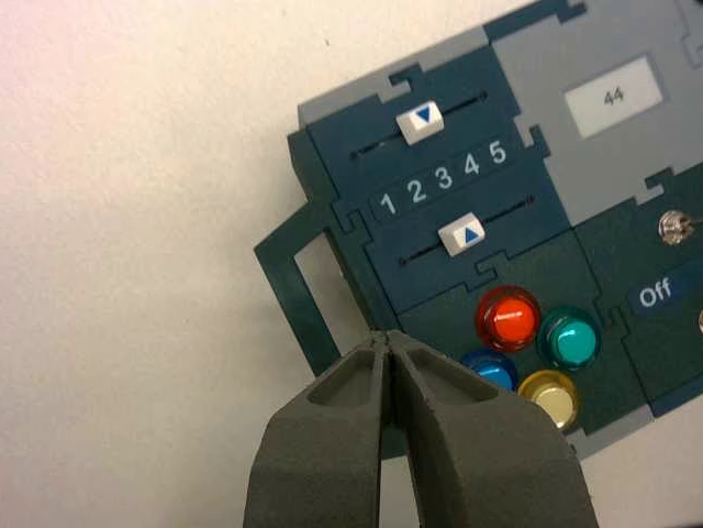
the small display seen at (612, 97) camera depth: 9 inches.
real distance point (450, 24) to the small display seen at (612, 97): 5 inches.
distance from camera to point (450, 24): 12 inches.
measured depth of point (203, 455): 12 inches.
